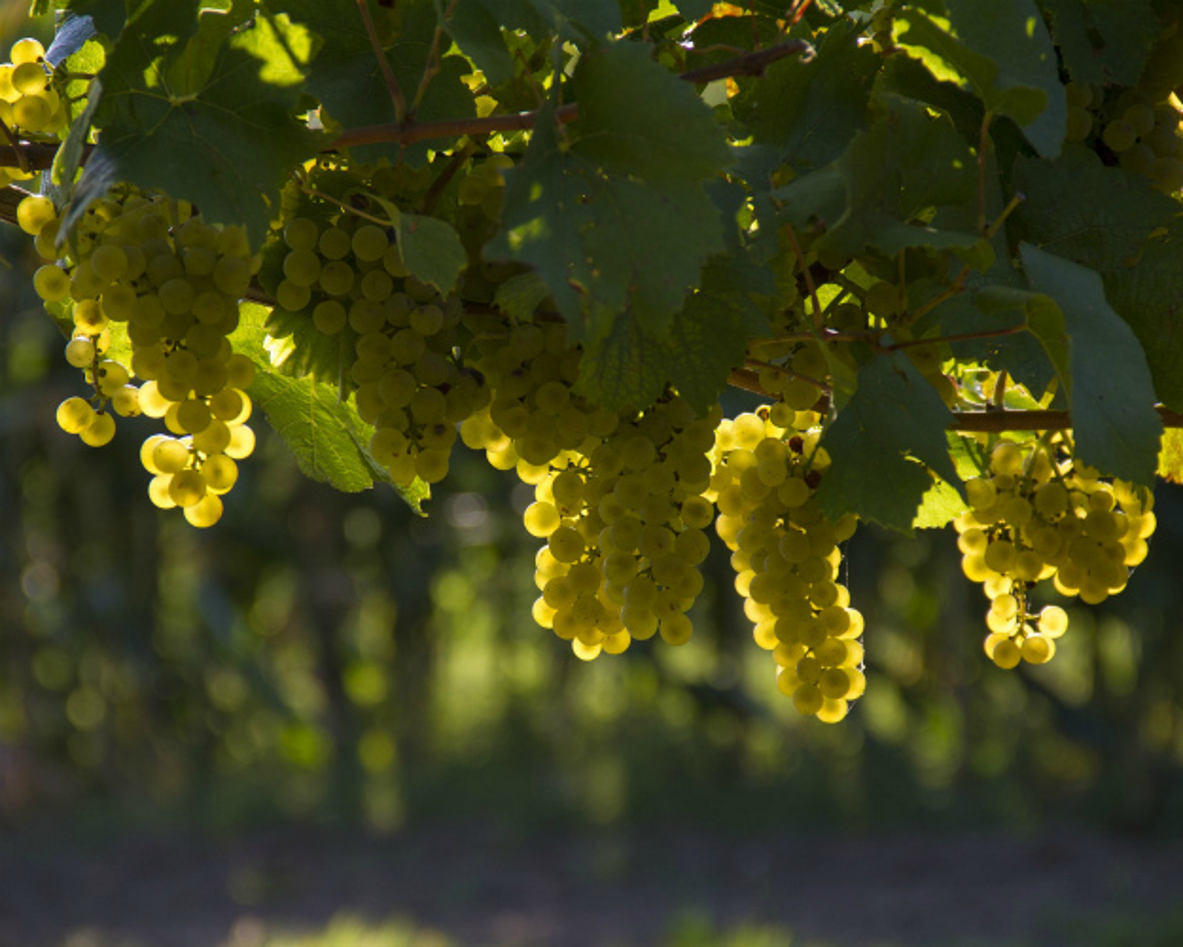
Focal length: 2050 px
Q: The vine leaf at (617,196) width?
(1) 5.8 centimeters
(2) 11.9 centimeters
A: 2
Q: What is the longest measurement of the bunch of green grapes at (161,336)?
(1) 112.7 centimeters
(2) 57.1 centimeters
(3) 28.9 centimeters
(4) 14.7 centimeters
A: 4
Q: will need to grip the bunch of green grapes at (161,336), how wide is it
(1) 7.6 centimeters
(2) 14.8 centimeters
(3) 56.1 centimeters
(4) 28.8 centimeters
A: 1
